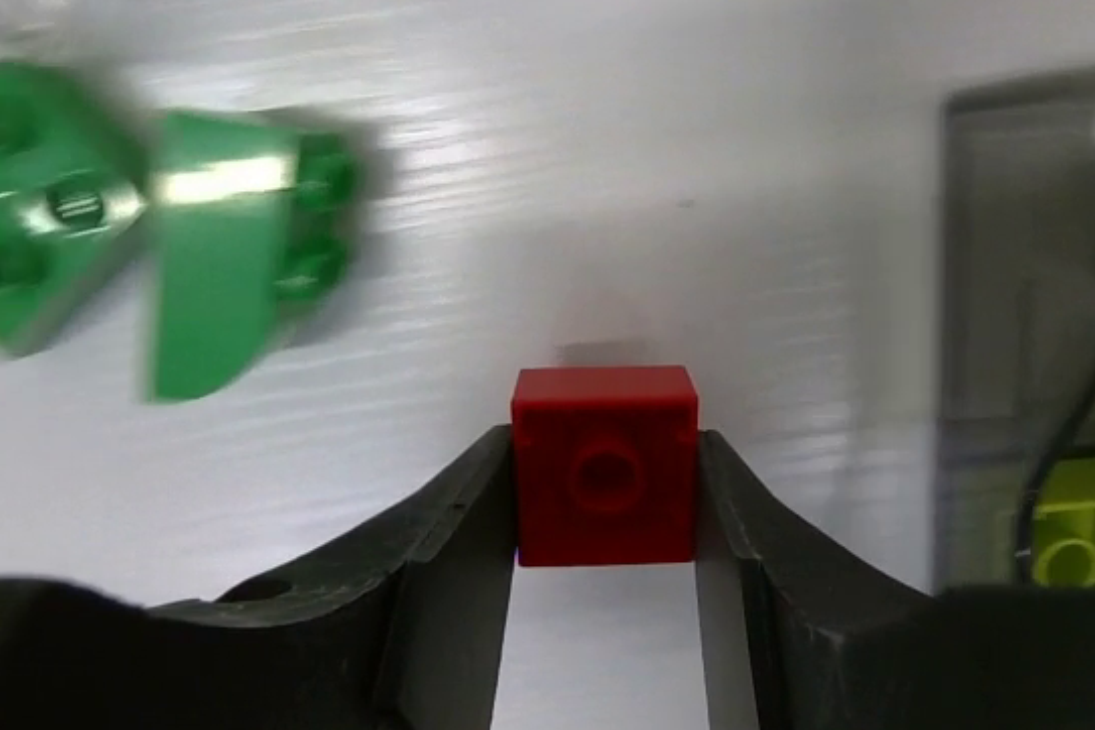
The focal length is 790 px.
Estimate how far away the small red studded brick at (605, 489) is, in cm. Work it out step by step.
Actual span ≈ 3.5 cm
Edge pixels: (603, 367), (607, 562)
Span in pixels = √((607 - 603)² + (562 - 367)²) = 195 px
Distance from the camera = focal length × actual span / span in pixels = 790 × 3.5 / 195 = 14.2 cm
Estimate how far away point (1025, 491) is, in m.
0.18
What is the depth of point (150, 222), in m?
0.14
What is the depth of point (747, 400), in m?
0.17
